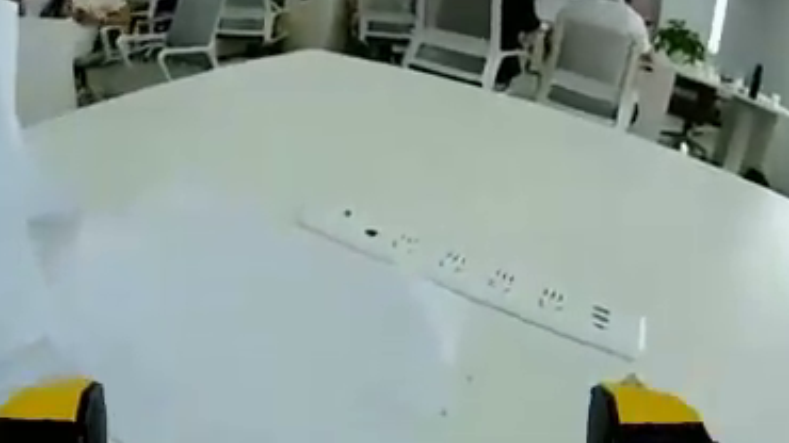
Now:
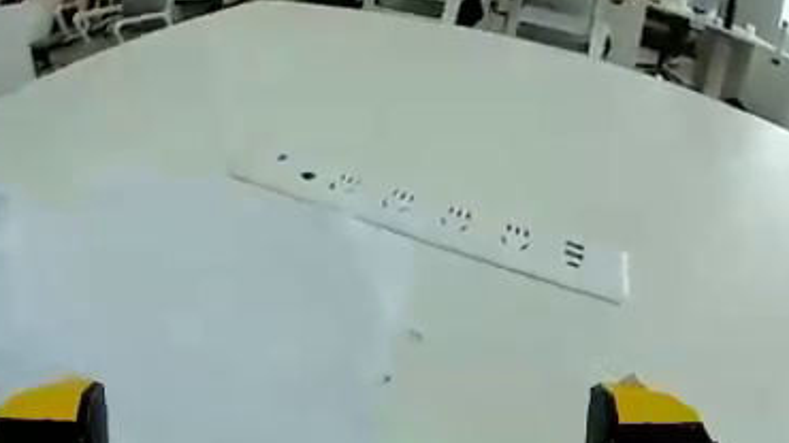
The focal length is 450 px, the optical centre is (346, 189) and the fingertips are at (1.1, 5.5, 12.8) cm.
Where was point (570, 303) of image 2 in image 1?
[594, 359]
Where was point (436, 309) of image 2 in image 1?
[483, 359]
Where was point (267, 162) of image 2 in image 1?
[333, 216]
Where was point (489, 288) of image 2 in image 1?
[526, 344]
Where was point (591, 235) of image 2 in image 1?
[617, 303]
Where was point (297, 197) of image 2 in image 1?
[357, 249]
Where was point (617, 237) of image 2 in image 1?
[639, 303]
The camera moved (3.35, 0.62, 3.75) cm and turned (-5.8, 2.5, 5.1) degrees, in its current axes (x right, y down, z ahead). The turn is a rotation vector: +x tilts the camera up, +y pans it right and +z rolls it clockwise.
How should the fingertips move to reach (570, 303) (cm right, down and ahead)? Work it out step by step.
Same point in image 1: (594, 359)
Lens distortion: too large to triangulate
Estimated depth ≈ 23.4 cm
Right of the camera ≈ 13.1 cm
Down from the camera ≈ 6.7 cm
From the fingertips = (right, down, depth) − fingertips = (13.1, 6.7, 23.4) − (1.1, 5.5, 12.8) = (12.0, 1.2, 10.6) cm
If I closed now, would that point be between the fingertips? no
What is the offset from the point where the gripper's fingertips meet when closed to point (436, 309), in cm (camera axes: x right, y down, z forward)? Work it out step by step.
Same point in image 1: (483, 359)
Lens distortion: too large to triangulate
Estimated depth ≈ 23.4 cm
Right of the camera ≈ 4.8 cm
Down from the camera ≈ 6.5 cm
From the fingertips = (right, down, depth) − fingertips = (4.8, 6.5, 23.4) − (1.1, 5.5, 12.8) = (3.7, 1.0, 10.6) cm
If I closed now, would that point be between the fingertips? no
